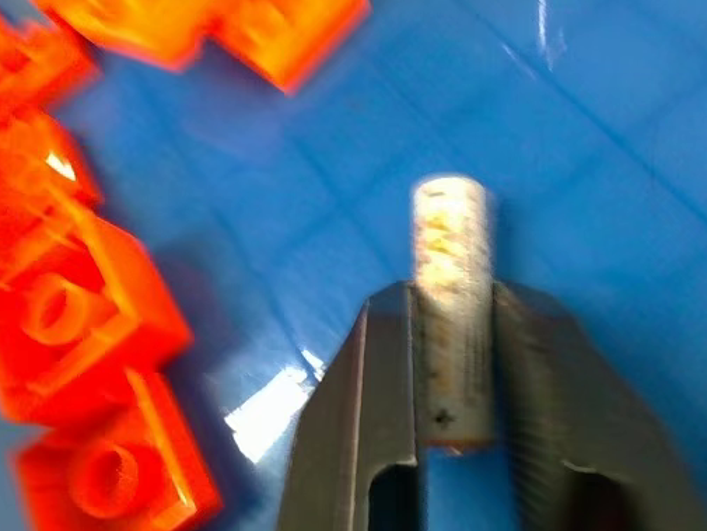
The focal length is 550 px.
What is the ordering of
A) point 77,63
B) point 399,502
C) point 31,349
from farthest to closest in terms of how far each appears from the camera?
point 77,63 → point 31,349 → point 399,502

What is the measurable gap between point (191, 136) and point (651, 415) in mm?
126

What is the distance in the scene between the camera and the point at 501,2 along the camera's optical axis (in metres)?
0.135

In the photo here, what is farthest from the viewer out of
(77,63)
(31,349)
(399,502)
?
(77,63)

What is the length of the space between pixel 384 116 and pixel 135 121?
0.240 feet

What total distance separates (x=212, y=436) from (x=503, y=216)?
0.076 metres

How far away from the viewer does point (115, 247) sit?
0.120 metres

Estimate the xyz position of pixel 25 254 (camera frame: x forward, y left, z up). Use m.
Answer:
(0.120, 0.071, 0.002)

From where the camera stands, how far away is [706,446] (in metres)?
0.090

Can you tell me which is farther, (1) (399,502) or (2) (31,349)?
(2) (31,349)

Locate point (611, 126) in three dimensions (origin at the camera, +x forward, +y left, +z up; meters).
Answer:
(0.116, -0.055, 0.030)

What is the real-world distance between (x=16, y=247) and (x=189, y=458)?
6.3 centimetres

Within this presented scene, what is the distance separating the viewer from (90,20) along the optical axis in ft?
0.462

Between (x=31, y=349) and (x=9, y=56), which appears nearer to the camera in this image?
(x=31, y=349)

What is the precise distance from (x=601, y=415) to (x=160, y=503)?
0.262 feet

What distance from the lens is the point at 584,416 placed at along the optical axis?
64mm

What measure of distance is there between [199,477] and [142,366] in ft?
0.084

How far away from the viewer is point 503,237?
11.4 cm

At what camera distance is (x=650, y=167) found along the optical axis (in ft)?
0.362

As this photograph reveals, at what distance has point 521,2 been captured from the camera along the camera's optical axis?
0.134 metres

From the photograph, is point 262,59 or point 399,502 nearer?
point 399,502

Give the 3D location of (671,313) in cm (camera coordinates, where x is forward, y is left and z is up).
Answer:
(9.9, -5.8, -0.9)

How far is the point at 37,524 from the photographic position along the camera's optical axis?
101mm
